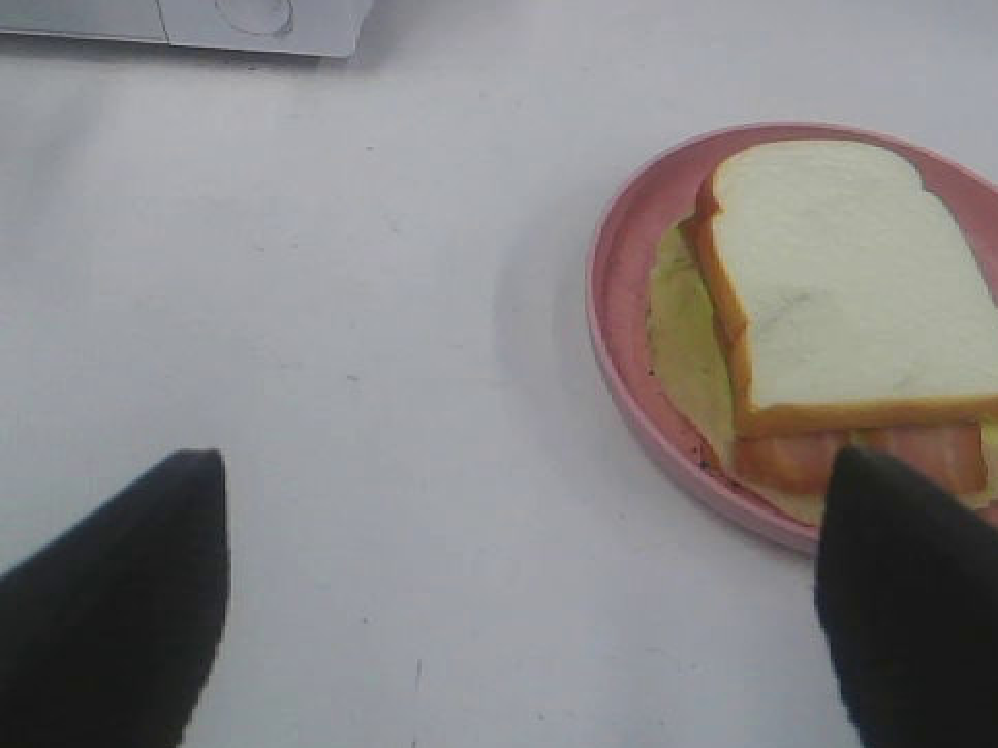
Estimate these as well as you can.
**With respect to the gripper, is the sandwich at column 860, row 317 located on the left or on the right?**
Right.

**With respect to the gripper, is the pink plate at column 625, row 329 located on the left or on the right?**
Right.

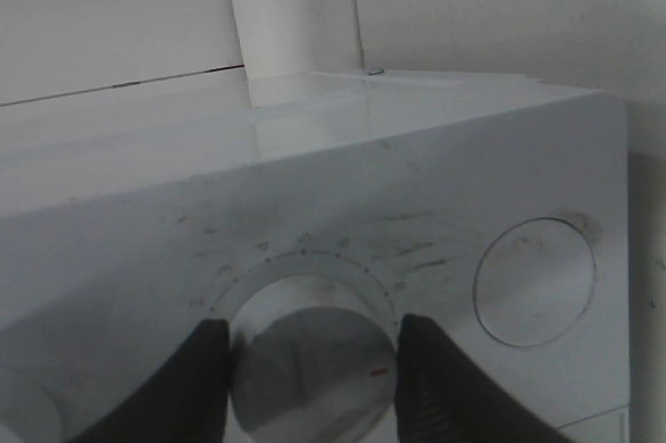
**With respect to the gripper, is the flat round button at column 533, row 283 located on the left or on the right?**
Right.

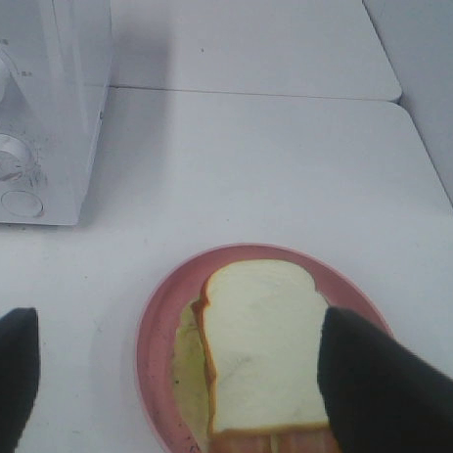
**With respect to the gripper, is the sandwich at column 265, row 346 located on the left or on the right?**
Right.

